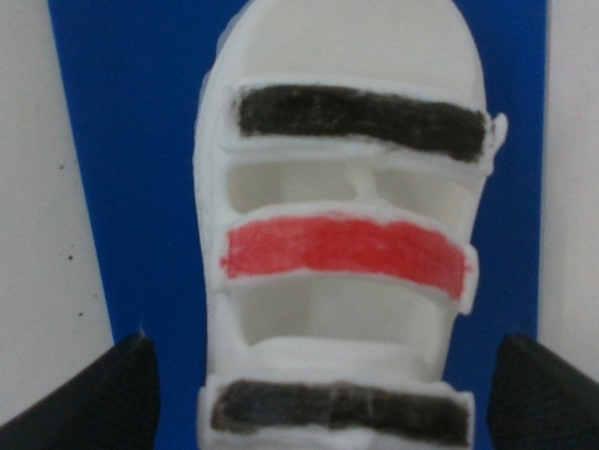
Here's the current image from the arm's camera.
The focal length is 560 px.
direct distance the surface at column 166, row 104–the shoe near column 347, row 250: 55 mm
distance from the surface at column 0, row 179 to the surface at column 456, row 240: 94 mm
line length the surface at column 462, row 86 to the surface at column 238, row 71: 38 mm
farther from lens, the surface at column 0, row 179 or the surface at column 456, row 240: the surface at column 0, row 179
